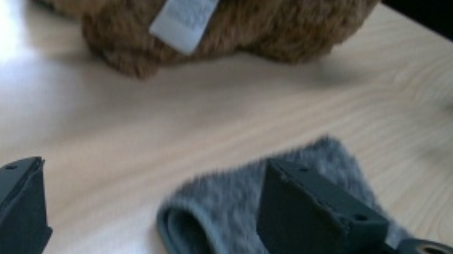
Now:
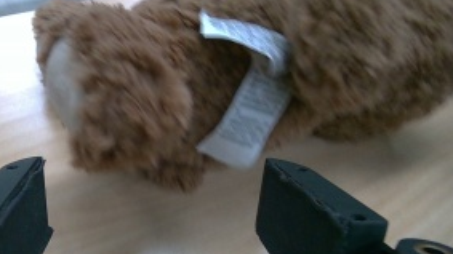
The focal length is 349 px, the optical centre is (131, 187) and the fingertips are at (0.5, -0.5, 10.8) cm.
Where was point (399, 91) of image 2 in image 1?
[321, 2]
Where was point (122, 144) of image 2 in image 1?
out of view
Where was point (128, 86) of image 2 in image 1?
out of view
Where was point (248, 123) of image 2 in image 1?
[192, 5]
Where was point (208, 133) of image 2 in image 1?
[158, 12]
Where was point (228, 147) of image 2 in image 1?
[174, 27]
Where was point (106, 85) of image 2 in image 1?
out of view
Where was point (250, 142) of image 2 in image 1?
[193, 24]
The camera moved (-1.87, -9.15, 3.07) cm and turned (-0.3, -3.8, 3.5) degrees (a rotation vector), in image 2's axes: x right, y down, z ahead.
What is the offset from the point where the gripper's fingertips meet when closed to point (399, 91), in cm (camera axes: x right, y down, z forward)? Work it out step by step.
Match in image 1: (321, 2)
Lens distortion: small
With the camera's turn undone = (321, 2) rotated by (0.3, 3.8, -3.5) degrees = (340, -20)
Parallax in y = -20 - 91 = -111 px
Pixels from centre = -20 - 187 = -207 px
Depth = (focal length · move down - pixels from centre · move ahead) / parallax = (349 · (-9.15) - (-207) · 3.07) / (-111) = (-3193.35 - (-635.49)) / (-111) = -2557.86 / (-111) = 23.0 cm
Right of the camera ≈ 17.9 cm
Down from the camera ≈ -6.4 cm
From the fingertips = (right, down, depth) - fingertips = (17.9, -6.4, 23.0) - (0.5, -0.5, 10.8) = (17.4, -5.9, 12.2) cm
Between the fingers? no
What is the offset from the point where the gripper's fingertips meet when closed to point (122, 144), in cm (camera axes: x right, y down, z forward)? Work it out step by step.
Match in image 1: out of view, so can't triangulate
Depth by eye ≈ 15.9 cm
Right of the camera = (x - centre x) · depth / focal length = (122 - 131) · 15.9 / 349 = -0.4 cm
Down from the camera = (y - centre y) · depth / focal length = (144 - 187) · 15.9 / 349 = -2.0 cm
From the fingertips = (right, down, depth) - fingertips = (-0.4, -2.0, 15.9) - (0.5, -0.5, 10.8) = (-0.9, -1.5, 5.1) cm
Between the fingers? no
